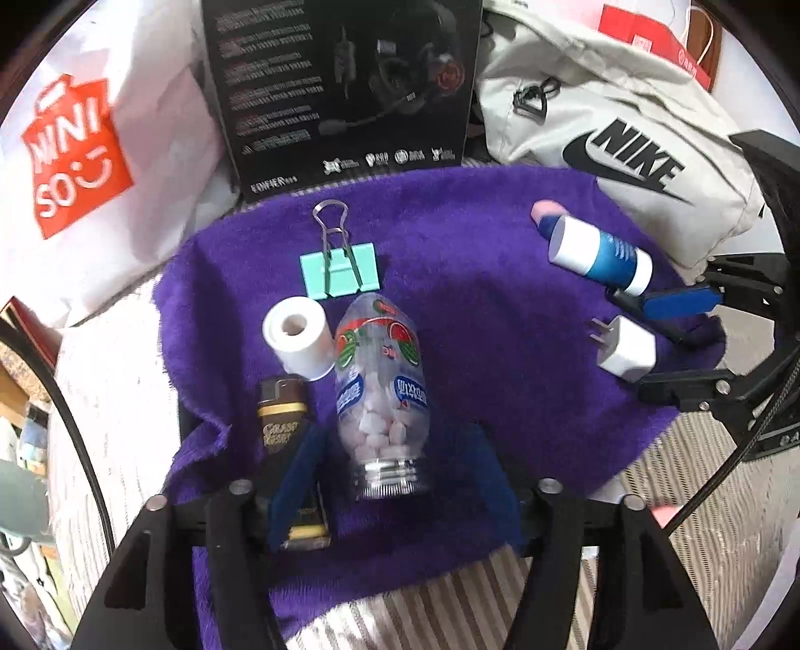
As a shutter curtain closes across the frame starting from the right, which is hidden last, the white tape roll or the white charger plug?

the white tape roll

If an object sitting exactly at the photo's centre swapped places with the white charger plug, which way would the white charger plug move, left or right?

left

